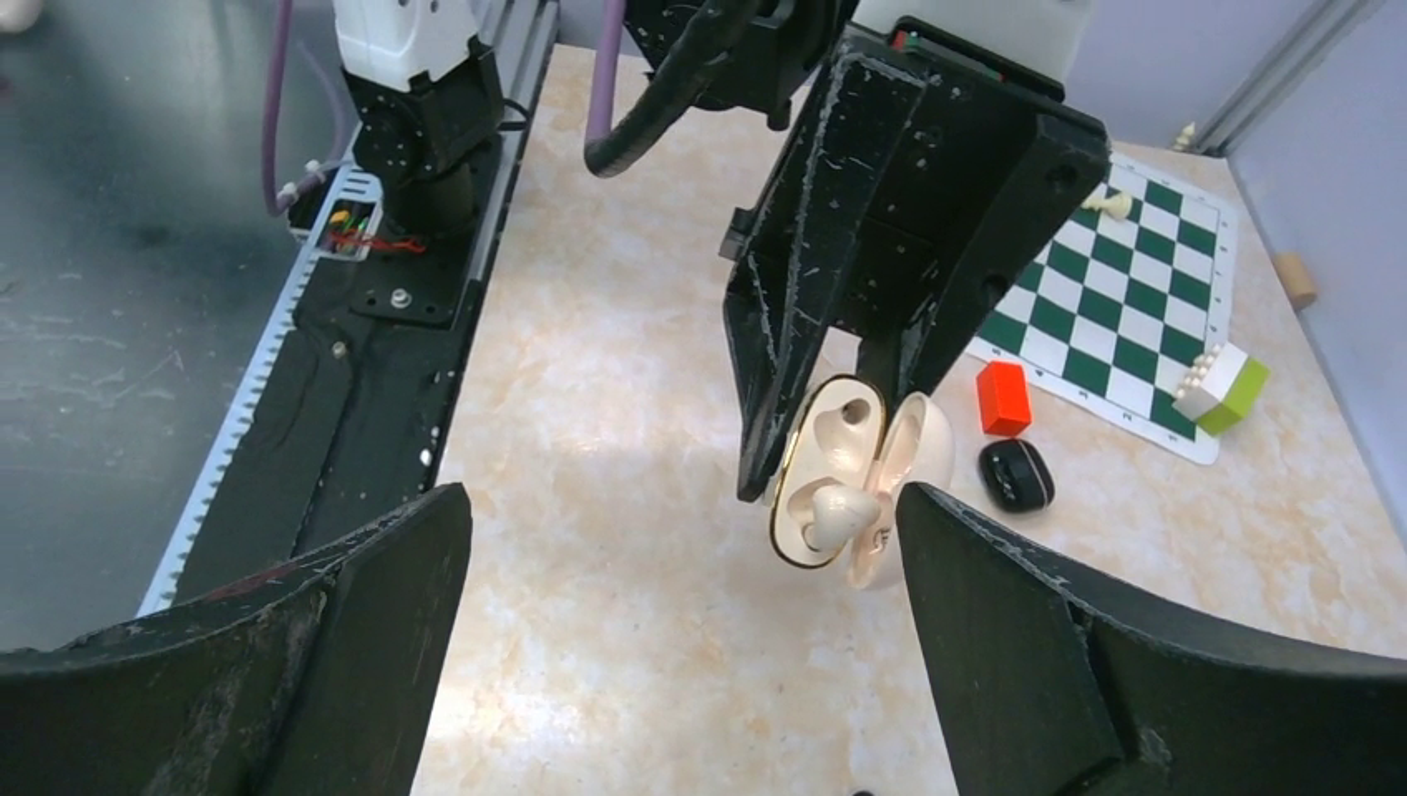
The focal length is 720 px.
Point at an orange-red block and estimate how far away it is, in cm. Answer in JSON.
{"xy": [999, 400], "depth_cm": 51.5}
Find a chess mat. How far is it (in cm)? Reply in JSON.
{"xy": [1147, 282], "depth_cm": 63.5}
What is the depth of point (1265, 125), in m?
0.739
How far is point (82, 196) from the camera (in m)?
0.505
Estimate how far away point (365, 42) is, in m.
0.392
